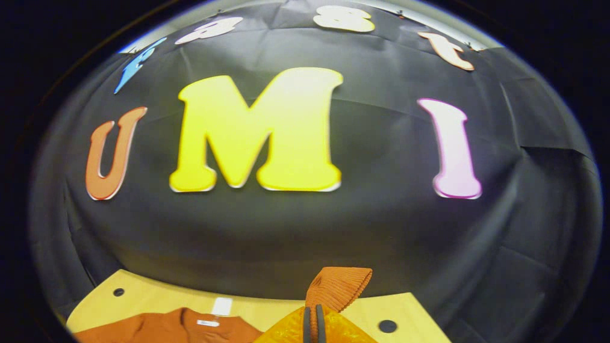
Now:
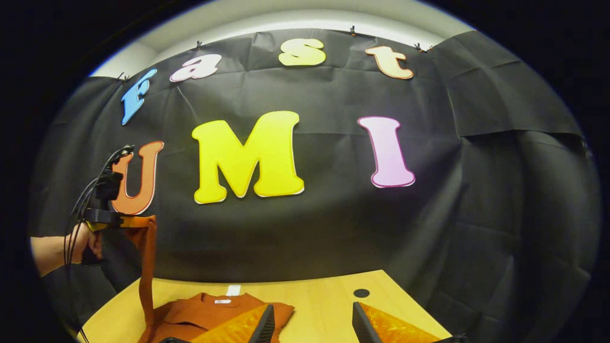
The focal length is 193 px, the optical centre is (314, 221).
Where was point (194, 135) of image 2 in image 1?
[181, 95]
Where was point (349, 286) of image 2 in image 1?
[370, 311]
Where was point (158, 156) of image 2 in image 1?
[137, 124]
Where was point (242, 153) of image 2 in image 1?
[246, 120]
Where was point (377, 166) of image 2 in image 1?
[442, 167]
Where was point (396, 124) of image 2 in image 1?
[463, 116]
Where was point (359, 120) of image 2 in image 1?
[420, 101]
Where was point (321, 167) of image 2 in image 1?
[369, 155]
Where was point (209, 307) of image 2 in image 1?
[189, 330]
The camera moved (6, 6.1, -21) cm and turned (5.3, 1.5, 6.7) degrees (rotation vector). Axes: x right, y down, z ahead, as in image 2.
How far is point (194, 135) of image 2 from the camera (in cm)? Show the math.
In image 1: (181, 95)
Lens distortion: too large to triangulate
Estimated depth ≈ 50.7 cm
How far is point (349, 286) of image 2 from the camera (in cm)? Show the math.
In image 1: (370, 311)
Lens distortion: too large to triangulate
Estimated depth ≈ 64.2 cm
